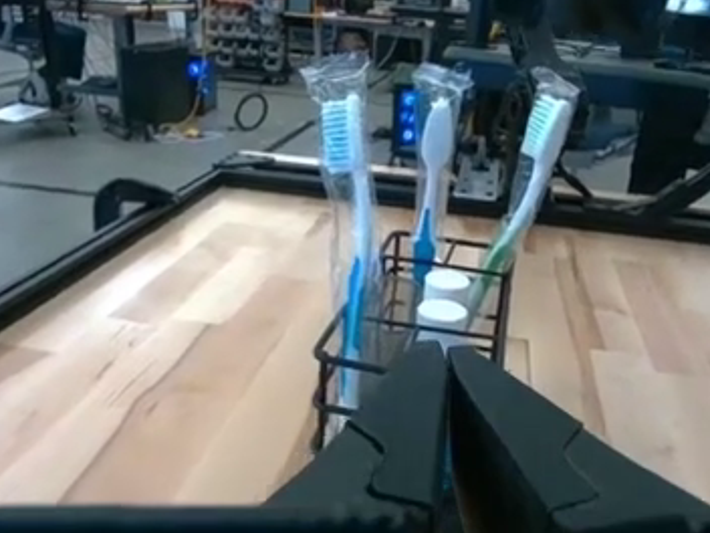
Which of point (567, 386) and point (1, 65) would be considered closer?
point (567, 386)

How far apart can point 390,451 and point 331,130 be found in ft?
0.716

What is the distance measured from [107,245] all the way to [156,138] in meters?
3.597

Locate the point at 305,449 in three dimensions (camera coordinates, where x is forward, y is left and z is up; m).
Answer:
(0.376, 0.028, -0.104)

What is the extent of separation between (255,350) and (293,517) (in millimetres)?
445

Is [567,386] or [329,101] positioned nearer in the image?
[329,101]

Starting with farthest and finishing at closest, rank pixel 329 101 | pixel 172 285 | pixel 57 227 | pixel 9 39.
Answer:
pixel 9 39, pixel 57 227, pixel 172 285, pixel 329 101

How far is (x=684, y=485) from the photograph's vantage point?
36.2 cm

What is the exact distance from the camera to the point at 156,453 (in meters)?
0.367

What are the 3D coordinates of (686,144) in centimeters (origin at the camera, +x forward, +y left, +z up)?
(101.8, -53.3, 19.6)

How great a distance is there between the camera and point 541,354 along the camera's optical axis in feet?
1.602

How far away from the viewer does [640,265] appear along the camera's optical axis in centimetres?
66.5

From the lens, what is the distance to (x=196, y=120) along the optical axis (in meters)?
4.064

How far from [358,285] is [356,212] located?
0.032 m

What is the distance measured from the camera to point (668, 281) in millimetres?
630

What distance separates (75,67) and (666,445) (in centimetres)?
415.9

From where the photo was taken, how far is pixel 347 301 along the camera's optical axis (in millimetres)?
290

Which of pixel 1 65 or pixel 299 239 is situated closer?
pixel 299 239

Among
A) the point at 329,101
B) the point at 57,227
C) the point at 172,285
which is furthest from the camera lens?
the point at 57,227

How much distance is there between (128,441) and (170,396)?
0.155 ft

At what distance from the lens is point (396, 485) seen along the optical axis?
0.204 ft

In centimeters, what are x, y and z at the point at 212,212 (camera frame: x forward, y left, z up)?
(73.2, 15.7, 6.0)

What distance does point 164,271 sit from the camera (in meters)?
0.584
